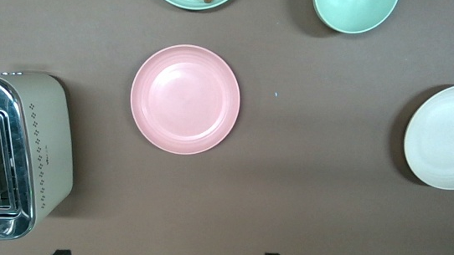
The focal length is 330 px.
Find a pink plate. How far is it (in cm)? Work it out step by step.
Location: (184, 96)
Edge pixels: (185, 45), (185, 154)
Span in the image = 154 - 45 = 109 px
Actual span ~ 19.9 cm
Depth = focal length * actual span / span in the image = 330 * 19.9 / 109 = 60.2 cm
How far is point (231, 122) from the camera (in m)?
0.606
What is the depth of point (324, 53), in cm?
58.2
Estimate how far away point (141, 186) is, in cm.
65.3
